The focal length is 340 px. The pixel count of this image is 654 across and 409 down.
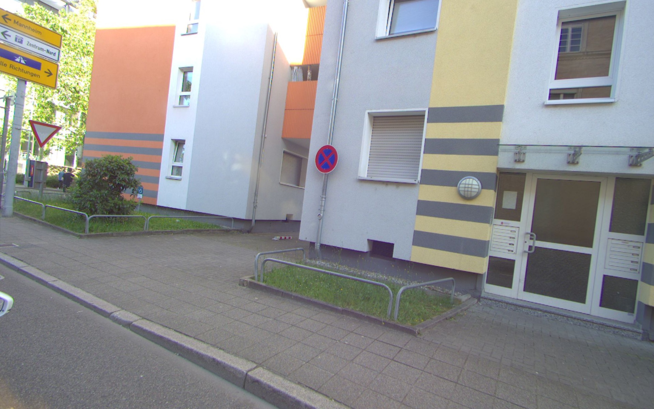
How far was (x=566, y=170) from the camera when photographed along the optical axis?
5243mm

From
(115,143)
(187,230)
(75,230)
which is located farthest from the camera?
(115,143)

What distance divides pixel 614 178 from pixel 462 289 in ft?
9.36

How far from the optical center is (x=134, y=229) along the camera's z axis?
9090 mm

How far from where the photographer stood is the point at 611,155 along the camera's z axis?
4.97 m

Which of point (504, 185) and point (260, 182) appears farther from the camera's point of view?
point (260, 182)

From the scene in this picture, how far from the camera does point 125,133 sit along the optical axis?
48.5ft

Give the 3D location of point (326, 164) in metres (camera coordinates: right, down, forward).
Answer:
(-0.03, -1.01, 7.12)

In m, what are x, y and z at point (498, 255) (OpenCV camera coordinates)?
(3.03, 0.71, 5.98)

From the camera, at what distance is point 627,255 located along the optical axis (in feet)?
16.8

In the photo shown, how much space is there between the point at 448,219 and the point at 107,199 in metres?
8.86

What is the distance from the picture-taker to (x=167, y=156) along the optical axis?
13.6 metres

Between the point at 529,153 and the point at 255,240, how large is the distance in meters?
7.79

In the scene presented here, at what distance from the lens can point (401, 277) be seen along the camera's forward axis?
21.5 ft

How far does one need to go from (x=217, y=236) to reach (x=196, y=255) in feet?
10.7

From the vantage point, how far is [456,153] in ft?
19.6

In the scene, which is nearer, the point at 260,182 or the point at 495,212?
the point at 495,212

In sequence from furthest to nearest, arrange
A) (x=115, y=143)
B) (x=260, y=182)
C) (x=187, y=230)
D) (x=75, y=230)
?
(x=115, y=143) > (x=260, y=182) > (x=187, y=230) > (x=75, y=230)

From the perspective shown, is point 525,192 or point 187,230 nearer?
point 525,192

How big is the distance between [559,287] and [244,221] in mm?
9526

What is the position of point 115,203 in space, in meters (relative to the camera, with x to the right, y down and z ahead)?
(-5.81, -0.26, 9.16)

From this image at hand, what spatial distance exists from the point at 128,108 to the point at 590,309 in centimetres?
1696

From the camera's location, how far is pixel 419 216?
6272mm
